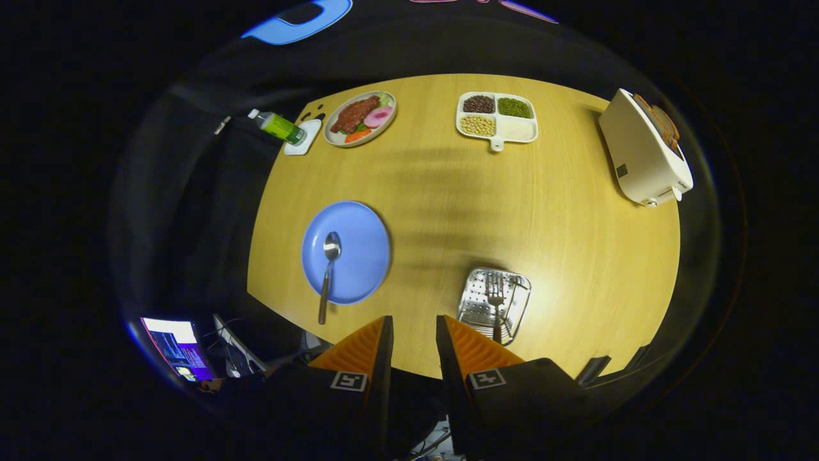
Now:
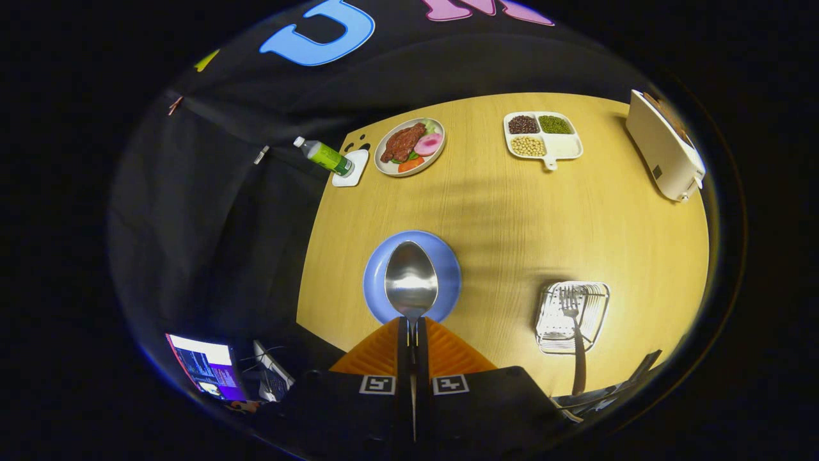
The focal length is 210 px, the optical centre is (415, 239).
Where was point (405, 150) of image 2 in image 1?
[354, 121]
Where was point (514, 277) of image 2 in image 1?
[442, 256]
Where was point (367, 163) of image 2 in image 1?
[318, 133]
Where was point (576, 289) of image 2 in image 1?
[504, 276]
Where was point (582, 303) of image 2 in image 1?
[511, 291]
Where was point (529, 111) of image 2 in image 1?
[490, 92]
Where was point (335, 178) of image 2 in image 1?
[287, 146]
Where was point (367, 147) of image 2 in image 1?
[322, 117]
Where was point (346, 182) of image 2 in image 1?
[296, 151]
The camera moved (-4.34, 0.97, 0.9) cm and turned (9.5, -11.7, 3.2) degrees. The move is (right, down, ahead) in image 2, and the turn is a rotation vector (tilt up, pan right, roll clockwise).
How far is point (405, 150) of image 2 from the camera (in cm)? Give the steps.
Match in image 1: (354, 121)
Lens distortion: too large to triangulate
Depth ≈ 46.6 cm
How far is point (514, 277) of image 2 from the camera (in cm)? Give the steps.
Match in image 1: (442, 256)
Lens distortion: too large to triangulate
Depth ≈ 30.1 cm
